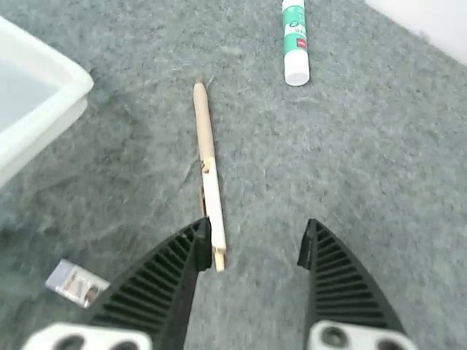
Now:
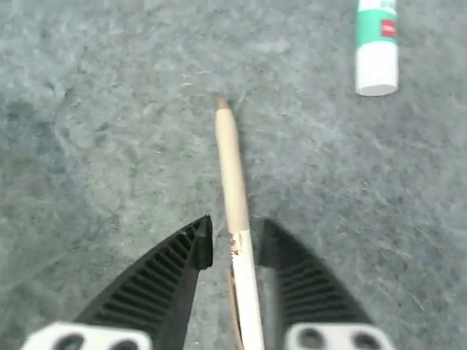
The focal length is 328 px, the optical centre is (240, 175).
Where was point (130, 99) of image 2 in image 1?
[135, 77]
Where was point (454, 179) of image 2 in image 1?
[352, 138]
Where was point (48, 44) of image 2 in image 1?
[83, 42]
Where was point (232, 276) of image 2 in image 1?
[202, 193]
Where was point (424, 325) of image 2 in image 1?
[340, 233]
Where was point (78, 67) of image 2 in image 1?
[101, 56]
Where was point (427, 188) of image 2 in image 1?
[335, 142]
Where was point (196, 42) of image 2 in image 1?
[182, 48]
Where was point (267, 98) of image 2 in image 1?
[228, 82]
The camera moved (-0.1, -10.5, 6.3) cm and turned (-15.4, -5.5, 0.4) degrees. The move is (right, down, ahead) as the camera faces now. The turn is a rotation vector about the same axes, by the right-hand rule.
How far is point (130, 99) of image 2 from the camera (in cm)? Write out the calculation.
In image 1: (135, 77)
Lens distortion: small
With the camera's turn undone = (135, 77) rotated by (15.4, 5.5, -0.4) degrees = (157, -25)
Parallax in y = -25 - 99 = -124 px
Pixels from centre = -25 - 175 = -200 px
Depth = (focal length * move down - pixels from centre * move ahead) / parallax = (328 * (-10.5) - (-200) * 6.3) / (-124) = (-3444 - (-1260)) / (-124) = -2184 / (-124) = 17.6 cm
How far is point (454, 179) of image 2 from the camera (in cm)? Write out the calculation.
In image 1: (352, 138)
Lens distortion: small
With the camera's turn undone = (352, 138) rotated by (15.4, 5.5, -0.4) degrees = (398, 39)
Parallax in y = 39 - 179 = -140 px
Pixels from centre = 39 - 175 = -136 px
Depth = (focal length * move down - pixels from centre * move ahead) / parallax = (328 * (-10.5) - (-136) * 6.3) / (-140) = (-3444 - (-856.8)) / (-140) = -2587.2 / (-140) = 18.5 cm
